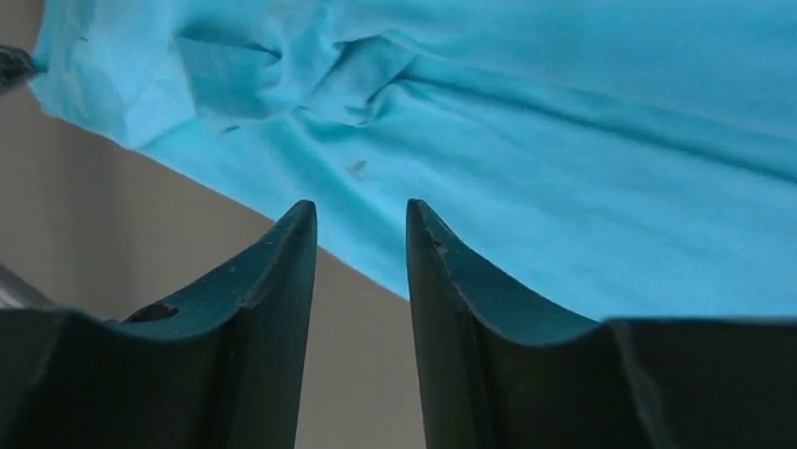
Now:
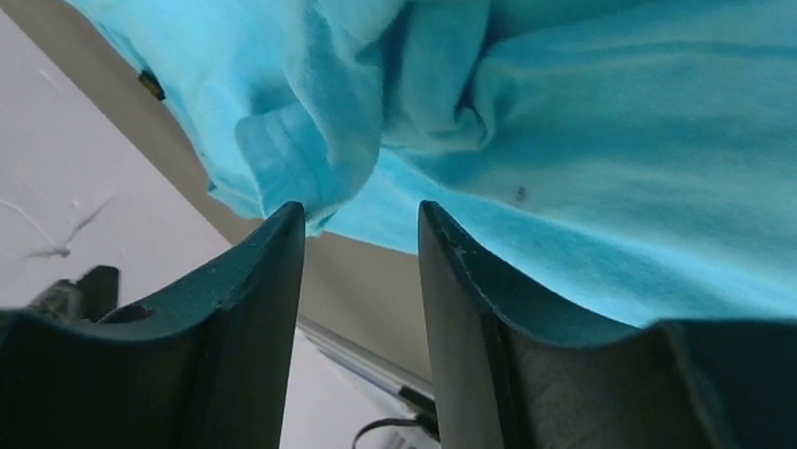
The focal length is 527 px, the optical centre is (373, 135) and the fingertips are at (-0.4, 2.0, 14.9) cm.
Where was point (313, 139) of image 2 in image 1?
[247, 75]
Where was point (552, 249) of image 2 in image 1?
[349, 208]
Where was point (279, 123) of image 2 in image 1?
[223, 54]
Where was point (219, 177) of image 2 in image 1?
[76, 65]
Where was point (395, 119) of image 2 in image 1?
[320, 90]
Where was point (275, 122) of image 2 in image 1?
[220, 52]
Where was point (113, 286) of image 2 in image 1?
out of view
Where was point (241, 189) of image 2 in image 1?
[87, 82]
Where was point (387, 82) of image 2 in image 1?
[333, 66]
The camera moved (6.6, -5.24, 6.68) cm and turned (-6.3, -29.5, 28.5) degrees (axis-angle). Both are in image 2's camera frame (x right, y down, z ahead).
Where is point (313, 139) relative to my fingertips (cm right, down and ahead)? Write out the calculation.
Same point in image 1: (247, 75)
Lens distortion: small
Corrected for the turn = (247, 75) rotated by (6.3, 29.5, -28.5) degrees = (485, 17)
Parallax in x = 485 - 313 = 172 px
Pixels from centre = 485 - 373 = 112 px
Depth = (focal length * move right - pixels from centre * move ahead) / parallax = (527 * 6.6 - 112 * 6.68) / 172 = (3478.2 - 748.16) / 172 = 2730.04 / 172 = 15.9 cm
Right of the camera = (x - centre x) * depth / focal length = (313 - 373) * 15.9 / 527 = -1.8 cm
Down from the camera = (y - centre y) * depth / focal length = (139 - 135) * 15.9 / 527 = 0.1 cm
From the fingertips = (right, down, depth) - fingertips = (-1.8, 0.1, 15.9) - (-0.4, 2.0, 14.9) = (-1.4, -1.9, 1.0) cm
Between the fingers? no
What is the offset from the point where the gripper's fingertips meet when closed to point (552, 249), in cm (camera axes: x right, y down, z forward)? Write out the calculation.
Same point in image 1: (349, 208)
Lens distortion: small
Corrected for the turn = (349, 208) rotated by (6.3, 29.5, -28.5) degrees = (657, 86)
Parallax in y = 86 - 249 = -163 px
Pixels from centre = 86 - 135 = -49 px
Depth = (focal length * move down - pixels from centre * move ahead) / parallax = (527 * (-5.24) - (-49) * 6.68) / (-163) = (-2761.48 - (-327.32)) / (-163) = -2434.16 / (-163) = 14.9 cm
Right of the camera = (x - centre x) * depth / focal length = (552 - 373) * 14.9 / 527 = 5.1 cm
Down from the camera = (y - centre y) * depth / focal length = (249 - 135) * 14.9 / 527 = 3.2 cm
From the fingertips = (right, down, depth) - fingertips = (5.1, 3.2, 14.9) - (-0.4, 2.0, 14.9) = (5.5, 1.2, 0.0) cm
Between the fingers? no
